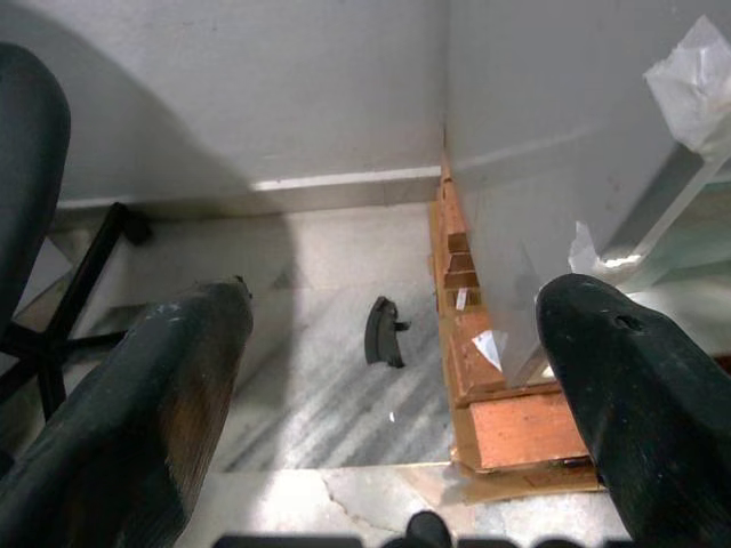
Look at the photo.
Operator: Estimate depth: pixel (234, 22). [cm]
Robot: Around 60.1 centimetres
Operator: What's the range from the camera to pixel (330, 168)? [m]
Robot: Around 0.842 metres
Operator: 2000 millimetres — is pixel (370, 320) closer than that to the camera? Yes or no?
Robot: Yes
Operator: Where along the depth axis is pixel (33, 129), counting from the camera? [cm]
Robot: Around 48.7 centimetres
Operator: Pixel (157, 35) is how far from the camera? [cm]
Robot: Around 61.6 centimetres
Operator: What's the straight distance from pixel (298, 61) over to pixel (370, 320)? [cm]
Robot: Around 43.6 centimetres
